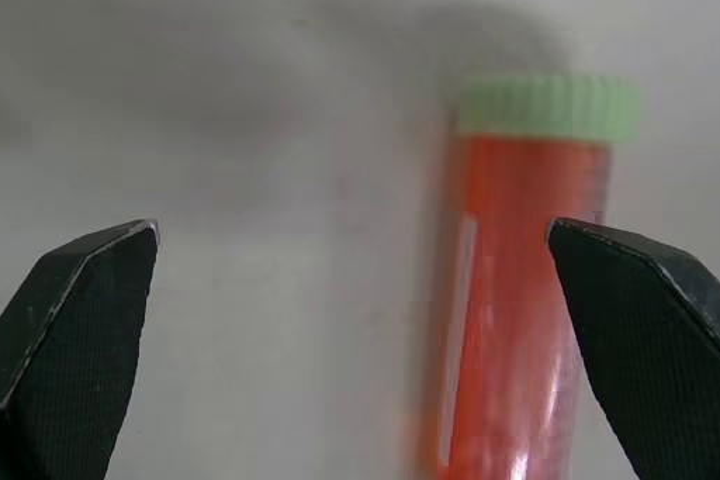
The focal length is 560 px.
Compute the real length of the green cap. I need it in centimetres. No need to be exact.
5 centimeters.
